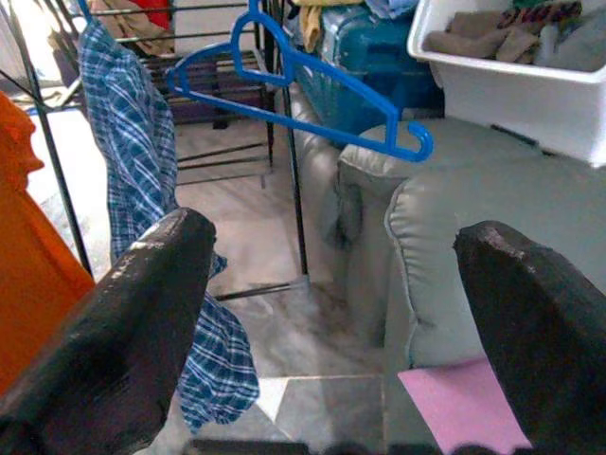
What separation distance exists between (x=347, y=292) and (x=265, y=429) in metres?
0.364

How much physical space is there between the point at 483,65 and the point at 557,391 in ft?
2.046

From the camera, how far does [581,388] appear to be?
2.44 inches

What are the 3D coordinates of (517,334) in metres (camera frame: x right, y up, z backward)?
(0.042, -0.021, -0.075)

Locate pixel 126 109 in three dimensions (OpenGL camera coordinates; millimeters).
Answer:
(-162, 105, -356)

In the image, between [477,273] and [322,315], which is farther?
[322,315]

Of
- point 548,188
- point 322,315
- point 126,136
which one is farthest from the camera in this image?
point 322,315

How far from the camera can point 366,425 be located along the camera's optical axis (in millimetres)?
792

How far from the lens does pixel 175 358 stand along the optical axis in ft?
0.249

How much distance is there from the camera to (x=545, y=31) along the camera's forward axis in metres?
0.556

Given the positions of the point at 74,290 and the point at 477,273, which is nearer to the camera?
the point at 477,273

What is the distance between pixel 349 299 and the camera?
0.969 meters

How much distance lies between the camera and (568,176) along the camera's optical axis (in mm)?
526

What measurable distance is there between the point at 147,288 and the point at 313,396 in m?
0.868

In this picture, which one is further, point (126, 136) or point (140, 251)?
point (126, 136)

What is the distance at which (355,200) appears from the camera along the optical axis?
0.709 meters

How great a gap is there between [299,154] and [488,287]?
35.17 inches

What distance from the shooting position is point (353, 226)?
74.7cm

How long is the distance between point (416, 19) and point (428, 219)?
0.392m

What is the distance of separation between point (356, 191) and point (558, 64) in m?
0.344

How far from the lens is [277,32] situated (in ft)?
1.367

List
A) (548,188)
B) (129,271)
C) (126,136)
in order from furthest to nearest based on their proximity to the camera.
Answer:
(548,188) > (126,136) > (129,271)

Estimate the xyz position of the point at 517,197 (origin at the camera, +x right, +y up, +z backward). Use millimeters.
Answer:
(278, 33, -496)
